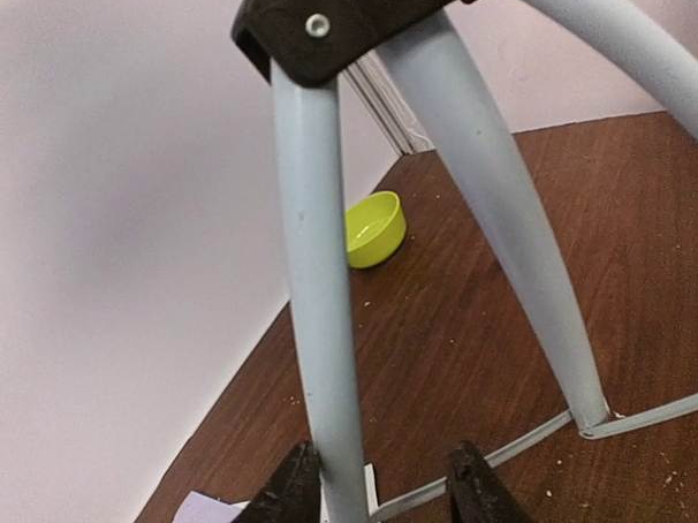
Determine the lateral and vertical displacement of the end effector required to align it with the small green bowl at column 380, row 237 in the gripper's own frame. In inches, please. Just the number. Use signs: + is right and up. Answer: -0.1, -2.9
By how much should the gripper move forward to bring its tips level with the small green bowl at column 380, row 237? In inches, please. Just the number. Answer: 13.8
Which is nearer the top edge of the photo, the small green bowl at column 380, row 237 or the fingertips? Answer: the small green bowl at column 380, row 237
